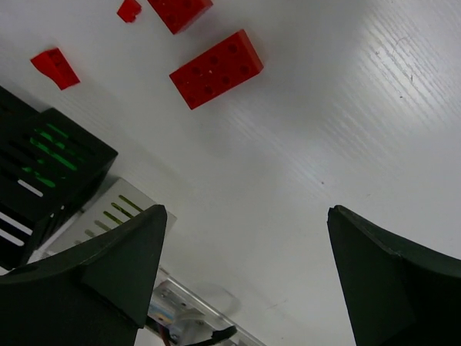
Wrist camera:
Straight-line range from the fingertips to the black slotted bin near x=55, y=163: 0.19 metres.
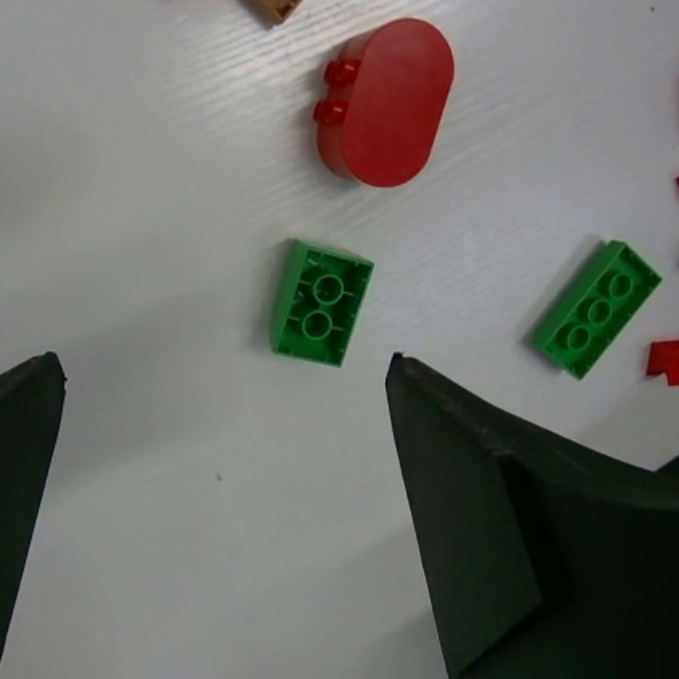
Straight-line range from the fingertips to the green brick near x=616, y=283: 0.25 metres.
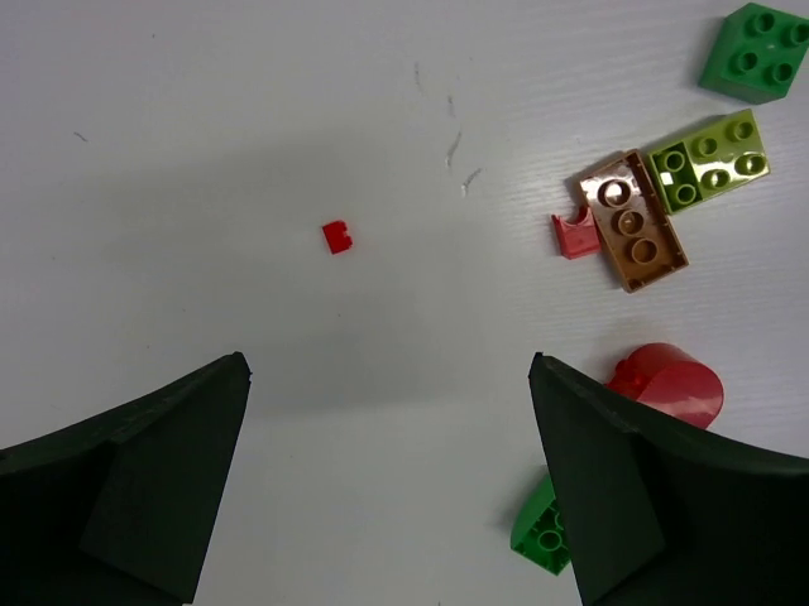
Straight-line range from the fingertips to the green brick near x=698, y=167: 0.18 metres.
